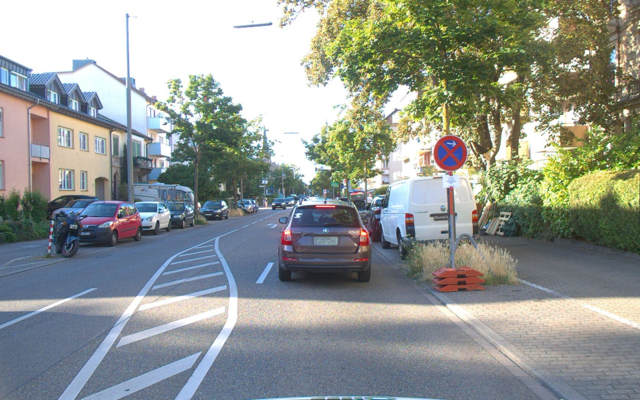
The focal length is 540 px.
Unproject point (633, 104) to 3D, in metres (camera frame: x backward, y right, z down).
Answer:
(-21.57, 12.37, -3.54)

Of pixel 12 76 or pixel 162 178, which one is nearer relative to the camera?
pixel 12 76

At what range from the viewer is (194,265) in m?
12.4

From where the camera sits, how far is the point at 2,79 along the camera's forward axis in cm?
3376

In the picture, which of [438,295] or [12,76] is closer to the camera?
[438,295]

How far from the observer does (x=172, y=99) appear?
33.5m

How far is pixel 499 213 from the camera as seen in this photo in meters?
19.9

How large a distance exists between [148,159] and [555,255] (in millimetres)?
48788

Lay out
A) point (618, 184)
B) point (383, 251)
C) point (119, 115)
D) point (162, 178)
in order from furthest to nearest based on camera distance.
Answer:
point (119, 115) → point (162, 178) → point (383, 251) → point (618, 184)

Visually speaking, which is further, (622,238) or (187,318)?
(622,238)

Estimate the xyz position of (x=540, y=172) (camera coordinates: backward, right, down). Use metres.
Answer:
(-17.26, 6.91, -0.75)

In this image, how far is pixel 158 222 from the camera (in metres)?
25.3

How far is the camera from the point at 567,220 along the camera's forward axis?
14.4m

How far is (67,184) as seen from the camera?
4082 cm

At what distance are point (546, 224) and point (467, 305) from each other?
9.74 metres

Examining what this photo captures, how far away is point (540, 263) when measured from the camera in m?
11.5

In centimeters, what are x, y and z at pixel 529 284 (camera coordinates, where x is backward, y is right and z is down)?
(-939, 356, 146)

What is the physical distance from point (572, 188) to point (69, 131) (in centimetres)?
3797

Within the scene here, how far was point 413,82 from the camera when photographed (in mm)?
12338

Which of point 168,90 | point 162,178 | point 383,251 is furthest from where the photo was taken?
point 162,178

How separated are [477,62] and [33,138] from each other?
3646cm

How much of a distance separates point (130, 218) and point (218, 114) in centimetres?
1553

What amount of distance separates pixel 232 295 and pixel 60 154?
35822mm
